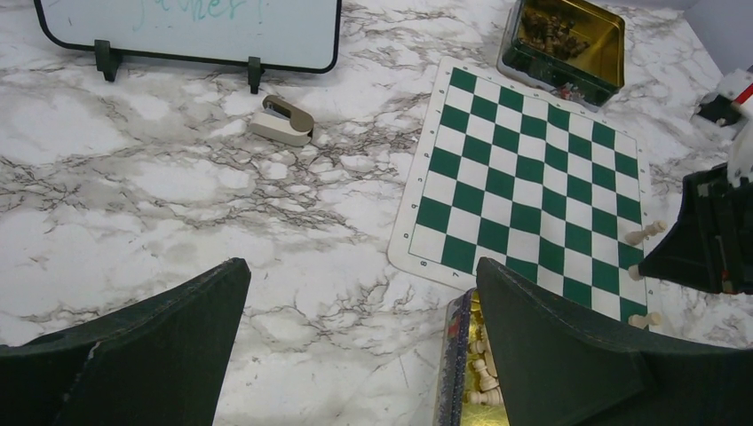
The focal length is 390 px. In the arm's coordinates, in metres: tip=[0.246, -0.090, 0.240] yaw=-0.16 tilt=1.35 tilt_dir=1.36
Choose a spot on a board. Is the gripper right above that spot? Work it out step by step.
Board: pixel (220, 31)
Spot straight below the gripper: (315, 350)
Offset right in the picture: about -0.128 m
Offset up in the picture: about 0.319 m
Picture right, in the arm's axes = (cos(yaw), sin(yaw)) = (cos(-0.16), sin(-0.16)) = (0.987, -0.159)
Picture up, in the arm's axes = (-sin(yaw), cos(yaw)) = (0.159, 0.987)
Move = offset right * picture right + offset up * picture up = -0.128 * (0.987, -0.159) + 0.319 * (0.159, 0.987) = (-0.076, 0.335) m
New position = tip + move = (0.246, -0.090) + (-0.076, 0.335) = (0.170, 0.245) m
Distance to move = sqrt((-0.076)^2 + 0.335^2) = 0.344 m
Lined up (within 0.02 m)? 0.344 >= 0.02, so no
